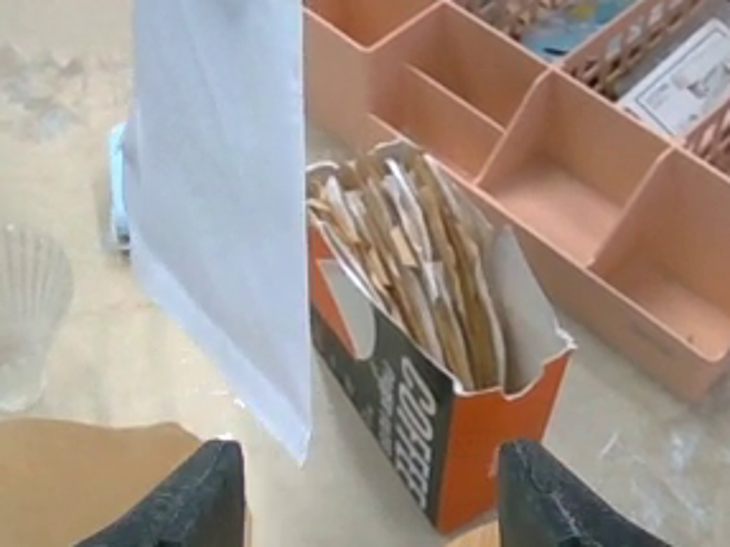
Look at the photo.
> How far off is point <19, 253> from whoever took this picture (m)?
~0.59m
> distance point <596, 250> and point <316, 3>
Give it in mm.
~239mm
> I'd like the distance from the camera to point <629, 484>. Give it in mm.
~495mm
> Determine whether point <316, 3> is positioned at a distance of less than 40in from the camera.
Yes
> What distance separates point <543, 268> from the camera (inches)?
~22in
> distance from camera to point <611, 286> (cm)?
~52cm
